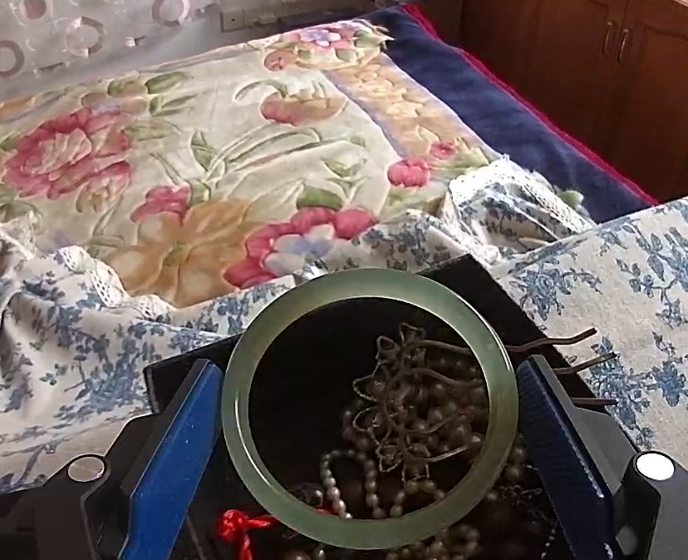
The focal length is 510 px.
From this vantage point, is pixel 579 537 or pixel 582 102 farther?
pixel 582 102

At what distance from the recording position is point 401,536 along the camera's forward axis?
0.103 metres

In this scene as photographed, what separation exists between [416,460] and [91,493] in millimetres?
129

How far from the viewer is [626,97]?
1.182 metres

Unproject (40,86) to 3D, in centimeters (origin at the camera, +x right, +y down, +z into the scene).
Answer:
(-112.4, -67.5, 153.3)

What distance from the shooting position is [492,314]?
0.182m

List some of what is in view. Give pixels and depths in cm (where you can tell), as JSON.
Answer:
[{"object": "pale green jade bangle", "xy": [282, 497]}, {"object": "floral quilt", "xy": [174, 168], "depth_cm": 80.2}]

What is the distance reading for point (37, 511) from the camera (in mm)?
61

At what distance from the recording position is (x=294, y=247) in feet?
2.135

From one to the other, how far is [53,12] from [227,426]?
6.096ft

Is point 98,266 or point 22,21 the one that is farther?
point 22,21

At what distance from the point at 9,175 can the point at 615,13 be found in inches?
58.24

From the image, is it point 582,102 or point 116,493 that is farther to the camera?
point 582,102

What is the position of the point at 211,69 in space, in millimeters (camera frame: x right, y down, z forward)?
(-301, -462, 1045)

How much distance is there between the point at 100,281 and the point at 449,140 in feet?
2.000

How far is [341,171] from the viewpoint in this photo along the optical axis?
0.782m

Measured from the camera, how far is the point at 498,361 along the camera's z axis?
0.399ft

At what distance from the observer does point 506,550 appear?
0.496 ft
